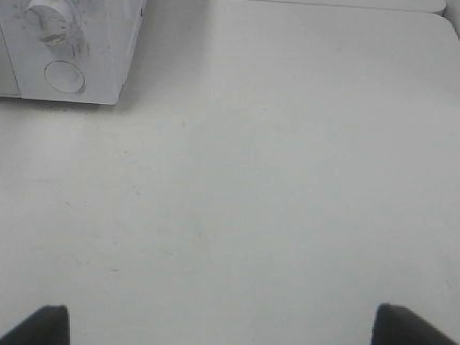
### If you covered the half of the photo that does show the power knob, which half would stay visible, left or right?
right

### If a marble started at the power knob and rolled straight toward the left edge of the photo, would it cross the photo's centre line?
no

